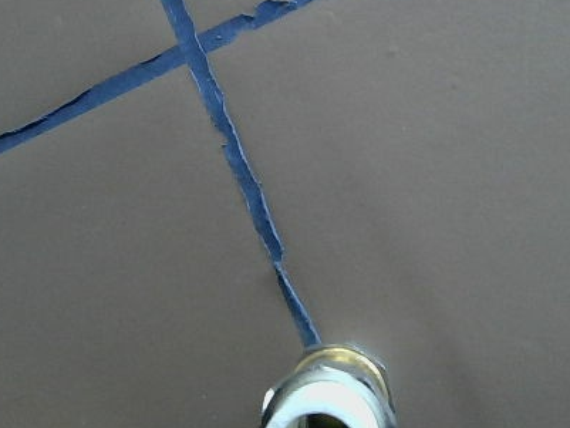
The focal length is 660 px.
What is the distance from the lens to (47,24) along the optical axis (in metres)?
0.310

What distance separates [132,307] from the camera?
0.296 metres

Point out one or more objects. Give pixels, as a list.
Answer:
- white ring (304, 417)

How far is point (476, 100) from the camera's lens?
276 millimetres

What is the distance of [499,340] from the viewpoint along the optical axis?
270 mm

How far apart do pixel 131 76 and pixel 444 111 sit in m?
0.142

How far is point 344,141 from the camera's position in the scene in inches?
11.19

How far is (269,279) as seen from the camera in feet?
0.940

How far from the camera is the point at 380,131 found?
0.926 feet

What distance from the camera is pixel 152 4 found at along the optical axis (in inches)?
11.89

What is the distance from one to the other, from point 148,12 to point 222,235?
110 mm

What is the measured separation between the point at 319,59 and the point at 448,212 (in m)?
0.087

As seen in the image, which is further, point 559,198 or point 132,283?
point 132,283

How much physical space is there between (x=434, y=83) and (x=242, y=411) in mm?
163

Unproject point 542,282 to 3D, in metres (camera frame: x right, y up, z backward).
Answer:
(0.104, -0.027, -0.269)

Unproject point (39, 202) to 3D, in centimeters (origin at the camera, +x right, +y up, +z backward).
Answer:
(-11.5, 0.5, -30.6)

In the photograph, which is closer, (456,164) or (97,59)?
(456,164)
